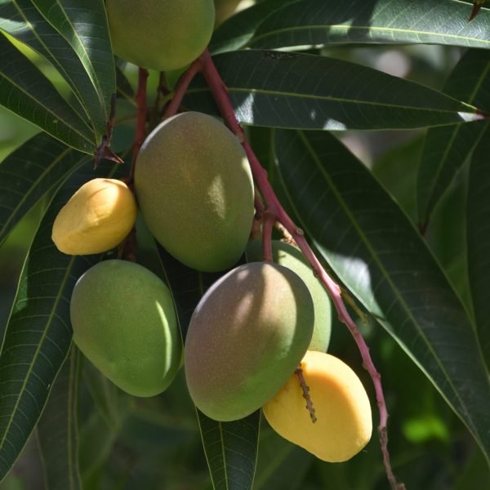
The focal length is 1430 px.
[request] What depth would a depth sensor at the camera report for the mango leaf seen at column 323, row 94 in millimeters? Tell me briefly.
[reply] Maybe 917mm.
[request] I want to know how far the fruit stalk seen at column 304, row 246 is from the yellow mango seen at column 328, row 407. [millimeters] Tell me briefly.
[reply] Best guess: 96mm.
[request] what depth is the yellow mango seen at column 328, row 407 at
[millimeters] Tell me briefly.
[reply] 794mm from the camera.
[request] Work out how far the mango seen at column 246, row 339 is from the camera's viewpoint. [millimeters] Tell me briefly.
[reply] It's roughly 773mm from the lens.
[request] what is distance between the mango leaf seen at column 323, row 94 and the mango seen at column 246, row 339
[millimeters] Tell me briefly.
[reply] It's about 213mm.
[request] For this image, determine the depth of the fruit stalk seen at column 304, row 246. [millimeters] Tell me briefly.
[reply] Roughly 824mm from the viewpoint.
[request] The spot at column 380, row 99 from the spot at column 376, row 229, distance in millimeters? Tell me briefly.
[reply] 104mm
[request] Determine whether the spot at column 286, row 88 is positioned at a distance of less than 500mm from the camera. (yes/no)
[reply] no
